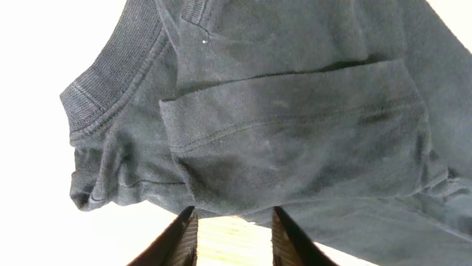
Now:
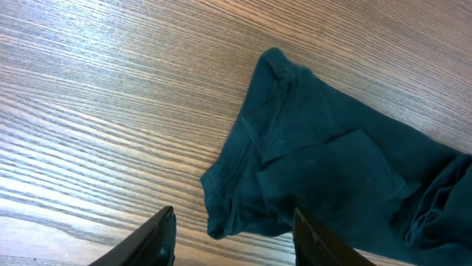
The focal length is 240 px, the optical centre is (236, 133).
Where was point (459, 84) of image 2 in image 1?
out of view
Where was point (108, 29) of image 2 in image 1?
out of view
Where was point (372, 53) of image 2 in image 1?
out of view
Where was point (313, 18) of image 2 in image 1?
out of view
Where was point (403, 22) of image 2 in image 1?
out of view
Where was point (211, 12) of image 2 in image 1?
out of view
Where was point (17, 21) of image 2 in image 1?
out of view
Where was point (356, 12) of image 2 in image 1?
out of view
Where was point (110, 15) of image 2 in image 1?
out of view
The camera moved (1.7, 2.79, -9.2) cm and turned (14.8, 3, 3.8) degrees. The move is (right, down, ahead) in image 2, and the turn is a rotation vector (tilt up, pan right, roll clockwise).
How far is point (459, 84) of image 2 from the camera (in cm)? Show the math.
Same point in image 1: out of view, so can't triangulate
Depth ≈ 27.1 cm
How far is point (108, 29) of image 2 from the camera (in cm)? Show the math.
Same point in image 1: out of view, so can't triangulate
Depth ≈ 19.3 cm
